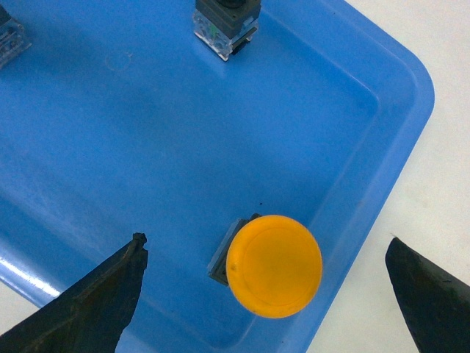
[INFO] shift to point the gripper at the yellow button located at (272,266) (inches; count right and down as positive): 0.1, 0.4
